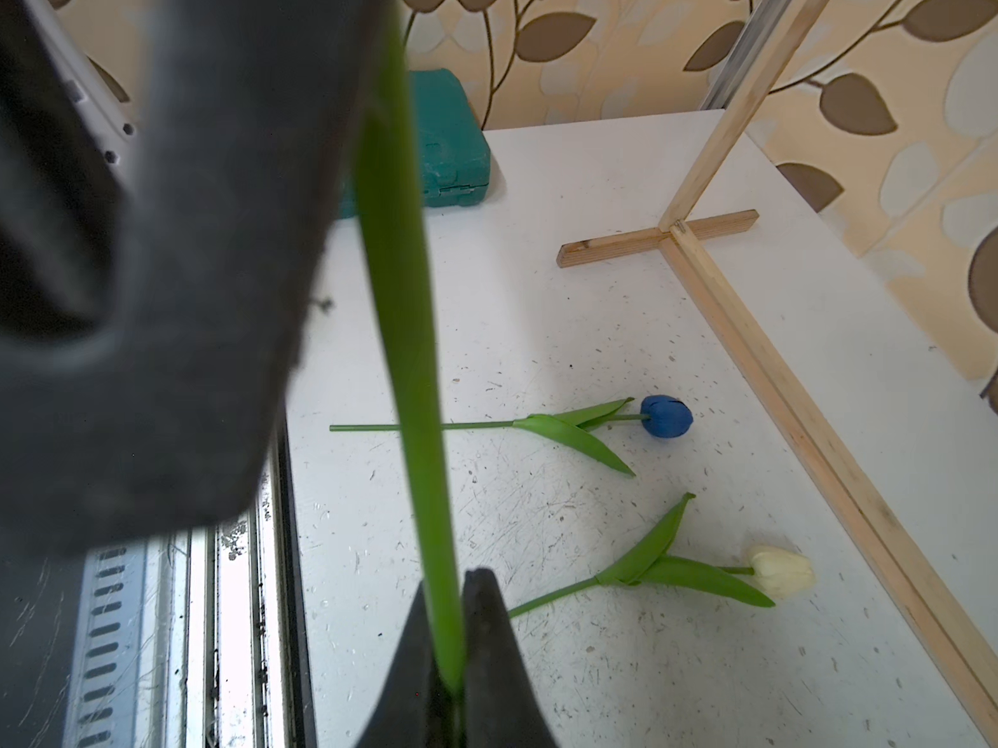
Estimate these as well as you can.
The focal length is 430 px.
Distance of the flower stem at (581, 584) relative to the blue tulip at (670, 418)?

about 0.154 meters

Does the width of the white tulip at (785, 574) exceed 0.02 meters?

yes

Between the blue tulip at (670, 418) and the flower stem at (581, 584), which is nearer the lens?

the flower stem

